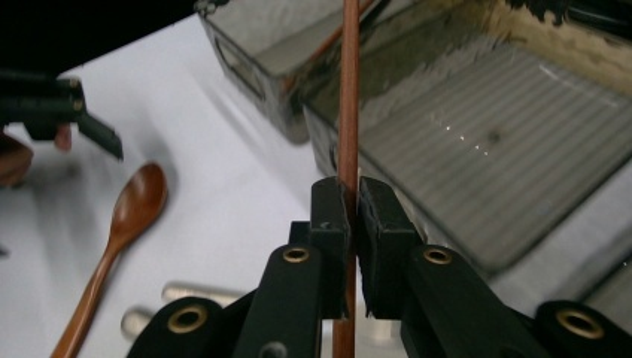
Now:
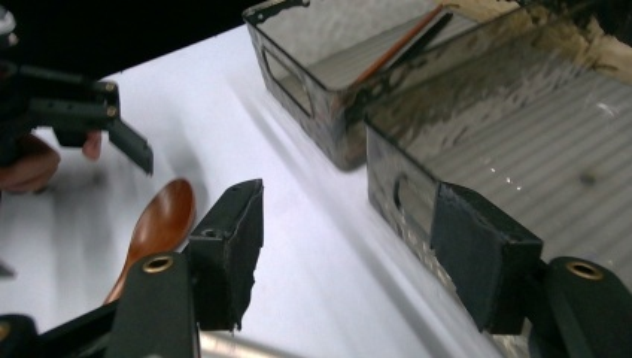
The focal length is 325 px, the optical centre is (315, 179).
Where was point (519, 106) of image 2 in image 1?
[445, 78]
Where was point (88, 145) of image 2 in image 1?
[59, 138]
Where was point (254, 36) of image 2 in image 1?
[206, 28]
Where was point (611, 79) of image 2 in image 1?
[521, 50]
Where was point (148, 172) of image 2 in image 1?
[119, 158]
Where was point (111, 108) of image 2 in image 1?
[76, 101]
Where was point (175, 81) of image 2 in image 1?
[137, 72]
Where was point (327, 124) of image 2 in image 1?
[276, 106]
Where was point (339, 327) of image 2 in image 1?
hidden
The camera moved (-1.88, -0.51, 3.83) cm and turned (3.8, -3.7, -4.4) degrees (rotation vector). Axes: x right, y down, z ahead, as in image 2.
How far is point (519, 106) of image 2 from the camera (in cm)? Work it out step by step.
Match in image 1: (445, 78)
Lens distortion: small
Without the rotation = (445, 78) rotated by (-3.8, 3.7, 4.4) degrees = (474, 110)
Parallax in x = 474 - 519 = -45 px
Pixels from centre = 474 - 315 = 159 px
Depth = (focal length * move right - pixels from centre * move ahead) / parallax = (325 * (-1.88) - 159 * 3.83) / (-45) = (-611 - 608.97) / (-45) = -1219.97 / (-45) = 27.1 cm
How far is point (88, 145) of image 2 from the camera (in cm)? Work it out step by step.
Match in image 1: (59, 138)
Lens distortion: small
Without the rotation = (59, 138) rotated by (-3.8, 3.7, 4.4) degrees = (96, 143)
Parallax in x = 96 - 88 = 8 px, too small to triangulate
Depth: about 22.3 cm
